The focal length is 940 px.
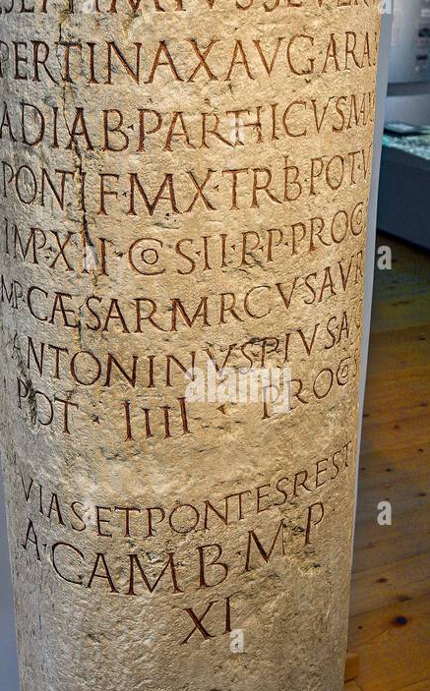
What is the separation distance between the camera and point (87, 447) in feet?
4.27

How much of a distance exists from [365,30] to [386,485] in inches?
107

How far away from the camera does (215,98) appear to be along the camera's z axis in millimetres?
1177

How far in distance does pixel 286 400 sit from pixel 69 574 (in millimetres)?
413

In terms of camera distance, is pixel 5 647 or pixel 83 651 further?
pixel 5 647

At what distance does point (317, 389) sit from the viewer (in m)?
1.38

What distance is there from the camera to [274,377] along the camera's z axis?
4.34ft

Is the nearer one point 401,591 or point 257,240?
point 257,240

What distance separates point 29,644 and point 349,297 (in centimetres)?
77

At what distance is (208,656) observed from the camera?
1401 mm

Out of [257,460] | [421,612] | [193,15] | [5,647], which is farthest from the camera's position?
[421,612]

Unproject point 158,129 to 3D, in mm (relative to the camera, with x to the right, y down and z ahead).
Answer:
(-67, -259, 1171)

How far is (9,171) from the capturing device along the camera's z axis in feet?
4.18

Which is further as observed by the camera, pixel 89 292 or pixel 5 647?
pixel 5 647

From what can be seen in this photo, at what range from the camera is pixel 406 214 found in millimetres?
7320

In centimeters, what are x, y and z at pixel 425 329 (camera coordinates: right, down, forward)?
(125, -9, 562)

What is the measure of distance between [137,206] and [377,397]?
3600 mm

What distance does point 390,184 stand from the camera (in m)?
7.48

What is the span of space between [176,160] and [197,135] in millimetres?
39

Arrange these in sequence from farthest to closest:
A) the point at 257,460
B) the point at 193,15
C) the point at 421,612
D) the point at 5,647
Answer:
the point at 421,612
the point at 5,647
the point at 257,460
the point at 193,15

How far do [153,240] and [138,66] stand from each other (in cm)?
20

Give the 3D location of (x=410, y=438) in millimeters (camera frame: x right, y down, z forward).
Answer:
(881, 421, 4209)

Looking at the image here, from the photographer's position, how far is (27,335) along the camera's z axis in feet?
4.32
